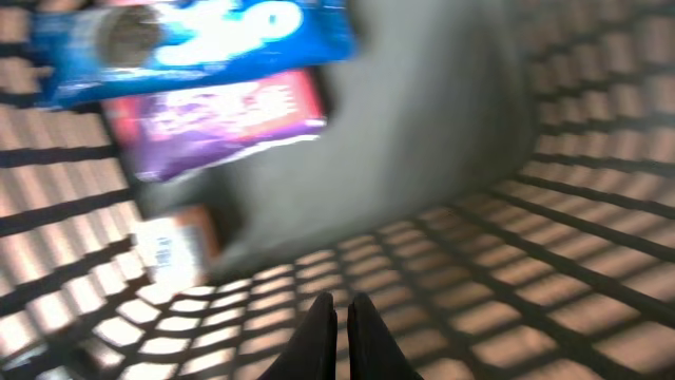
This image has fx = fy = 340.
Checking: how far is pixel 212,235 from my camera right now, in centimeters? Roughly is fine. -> about 29 cm
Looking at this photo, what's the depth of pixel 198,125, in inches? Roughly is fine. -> about 9 in
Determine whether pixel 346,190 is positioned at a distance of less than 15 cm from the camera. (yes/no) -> no
